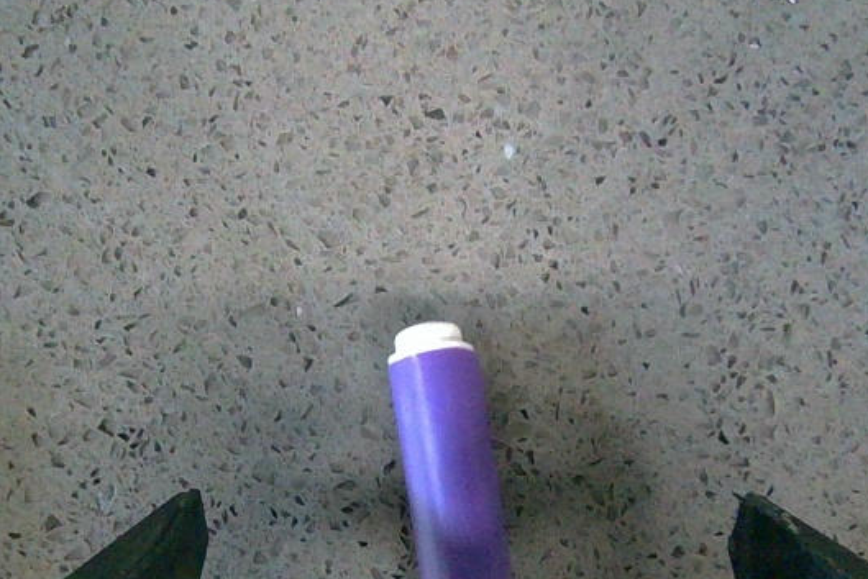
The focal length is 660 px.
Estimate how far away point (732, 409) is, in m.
0.124
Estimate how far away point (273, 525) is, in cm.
11.8
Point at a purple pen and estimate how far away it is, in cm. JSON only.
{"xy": [435, 376], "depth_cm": 10.8}
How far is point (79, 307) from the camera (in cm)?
12.5
